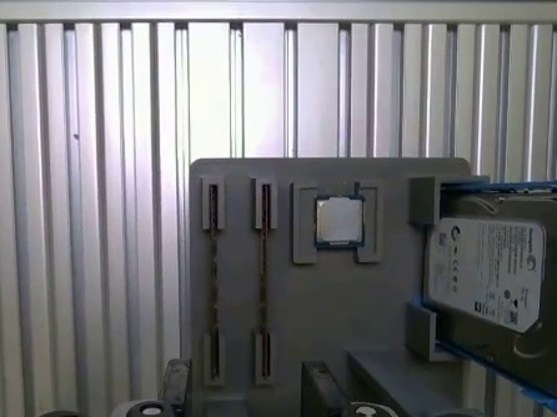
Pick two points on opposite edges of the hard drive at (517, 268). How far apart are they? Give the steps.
Physical span ≈ 10.5 cm
Edges: (517, 185), (517, 380)
Span in the image = 380 - 185 = 195 px
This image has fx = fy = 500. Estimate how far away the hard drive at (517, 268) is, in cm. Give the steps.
Distance from the camera = focal length · physical span / span in the image = 500 · 10.5 / 195 = 26.9 cm
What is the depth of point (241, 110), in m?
0.353
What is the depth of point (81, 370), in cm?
36.8
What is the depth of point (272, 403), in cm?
36.6
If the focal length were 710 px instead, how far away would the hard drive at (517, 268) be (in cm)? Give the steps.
Distance from the camera = focal length · physical span / span in the image = 710 · 10.5 / 195 = 38.2 cm
